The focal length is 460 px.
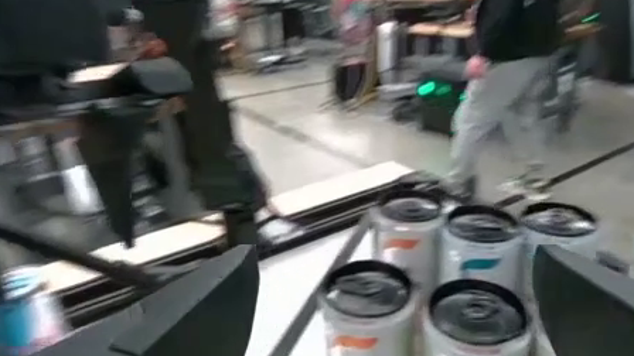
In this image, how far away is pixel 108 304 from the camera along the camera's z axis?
0.572m

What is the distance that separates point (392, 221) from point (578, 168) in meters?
2.884

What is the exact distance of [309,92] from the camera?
5068 millimetres

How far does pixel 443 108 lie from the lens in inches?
138.03

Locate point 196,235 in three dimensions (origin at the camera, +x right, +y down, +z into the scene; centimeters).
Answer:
(-18.5, 8.9, 72.3)

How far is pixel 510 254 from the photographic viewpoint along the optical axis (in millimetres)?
301

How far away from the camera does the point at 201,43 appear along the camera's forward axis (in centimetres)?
50.1

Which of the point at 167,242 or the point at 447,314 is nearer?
the point at 447,314

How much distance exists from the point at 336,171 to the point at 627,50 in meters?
2.439

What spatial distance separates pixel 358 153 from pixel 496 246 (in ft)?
9.882

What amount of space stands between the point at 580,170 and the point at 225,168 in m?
2.772

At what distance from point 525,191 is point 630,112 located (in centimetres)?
205.3

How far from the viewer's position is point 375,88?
4.391m

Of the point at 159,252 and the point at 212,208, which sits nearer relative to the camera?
the point at 212,208

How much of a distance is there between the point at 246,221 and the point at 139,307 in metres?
0.576

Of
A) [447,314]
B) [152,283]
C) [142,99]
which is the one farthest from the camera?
[152,283]

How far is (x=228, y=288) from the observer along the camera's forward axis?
85mm

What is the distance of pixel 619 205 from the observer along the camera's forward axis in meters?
2.261

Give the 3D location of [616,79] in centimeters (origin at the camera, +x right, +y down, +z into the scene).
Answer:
(238.7, -78.7, 345.1)

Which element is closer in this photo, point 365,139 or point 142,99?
point 142,99

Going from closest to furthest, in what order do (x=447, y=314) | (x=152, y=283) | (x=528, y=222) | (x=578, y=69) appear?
(x=447, y=314), (x=528, y=222), (x=152, y=283), (x=578, y=69)

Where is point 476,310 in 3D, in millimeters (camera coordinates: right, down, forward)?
(85, 71, 236)

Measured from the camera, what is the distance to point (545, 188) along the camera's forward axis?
253.1 cm
